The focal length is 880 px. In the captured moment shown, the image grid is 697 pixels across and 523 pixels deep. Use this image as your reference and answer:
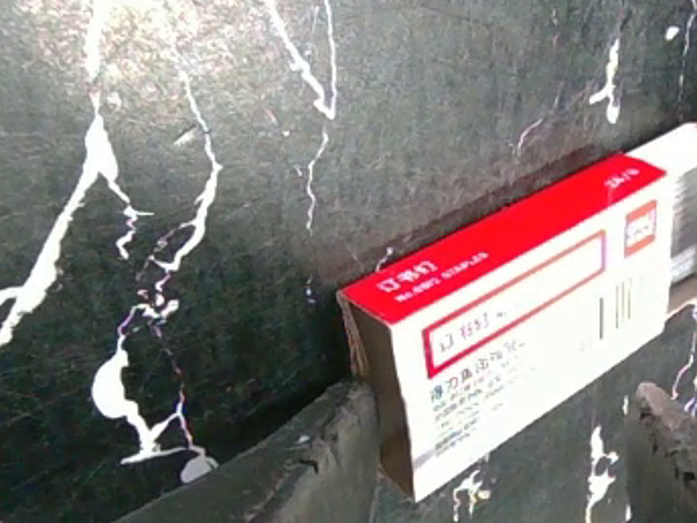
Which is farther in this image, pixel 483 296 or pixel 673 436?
pixel 483 296

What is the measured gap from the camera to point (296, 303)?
0.137 meters

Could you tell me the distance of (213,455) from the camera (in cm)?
13.8

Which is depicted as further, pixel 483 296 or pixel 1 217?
pixel 483 296

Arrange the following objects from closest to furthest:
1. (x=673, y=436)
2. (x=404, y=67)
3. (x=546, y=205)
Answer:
(x=673, y=436) < (x=404, y=67) < (x=546, y=205)

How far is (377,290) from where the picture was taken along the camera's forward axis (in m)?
0.138

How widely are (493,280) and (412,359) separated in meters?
0.018

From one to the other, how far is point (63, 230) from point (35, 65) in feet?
0.064

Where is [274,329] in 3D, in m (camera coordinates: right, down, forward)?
(-0.010, 0.010, 0.136)

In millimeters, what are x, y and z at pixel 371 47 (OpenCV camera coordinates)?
(4, -30, 127)

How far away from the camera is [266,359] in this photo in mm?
137

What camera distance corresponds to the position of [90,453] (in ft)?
0.411

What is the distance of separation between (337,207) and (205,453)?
0.042 meters

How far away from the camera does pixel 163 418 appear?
0.427 ft

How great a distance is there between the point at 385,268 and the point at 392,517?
0.056m

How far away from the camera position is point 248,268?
5.09 inches

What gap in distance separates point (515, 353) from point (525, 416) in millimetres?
16

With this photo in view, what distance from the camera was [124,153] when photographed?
112 millimetres

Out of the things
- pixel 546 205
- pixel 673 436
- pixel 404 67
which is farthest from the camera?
pixel 546 205

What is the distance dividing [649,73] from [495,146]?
0.137 ft

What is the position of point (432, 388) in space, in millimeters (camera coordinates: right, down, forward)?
(14, 20, 140)

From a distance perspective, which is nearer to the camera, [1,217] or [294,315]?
[1,217]

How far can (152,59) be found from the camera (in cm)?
11.0
